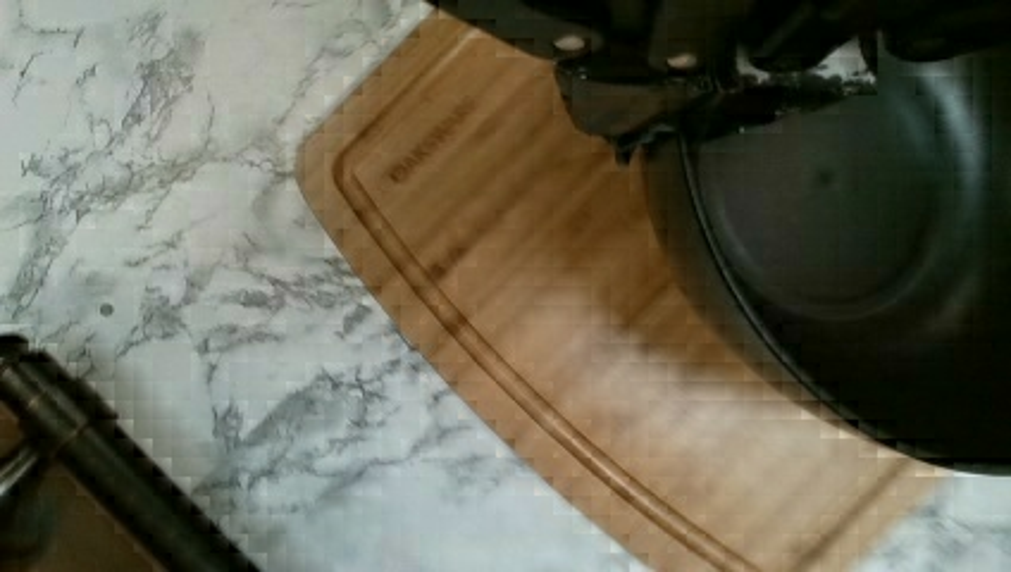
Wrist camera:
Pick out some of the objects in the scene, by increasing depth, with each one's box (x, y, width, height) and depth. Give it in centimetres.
- black metal frame: [0, 336, 258, 236], 25.0 cm
- wooden cutting board: [298, 14, 641, 556], 31.4 cm

